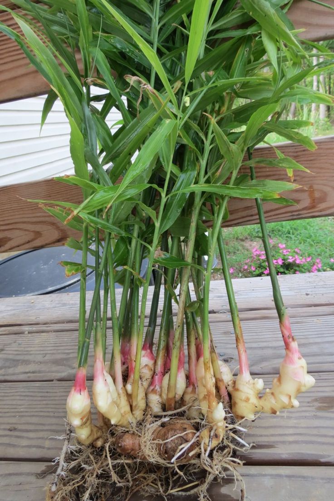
What is the distance between the green leaf at column 52, row 71 and the green stem at column 185, row 283, measured point to point?
about 27.0 cm

Estimate how far the spot at column 216, row 424 lies from the spot at column 257, row 429 in the physical scene.
about 11.4 cm

How much extra distance from the camera does the green stem at column 185, row 283 have compared with the green leaf at column 52, row 71?
about 10.6 cm

Can you tell how far the spot at column 41, row 393 is from the camera?
about 64.3 cm

Need depth of the spot at column 216, row 424 from the camera.
about 45.6 cm

How far does the spot at column 105, row 396 lie from the point of view of this shot?
about 45.0 cm

What's the camera's distance to the spot at column 257, row 429?
about 54.1 cm

Give the 3D distance separating the spot at column 105, row 396 and the spot at column 41, row 393.
about 24.1 cm

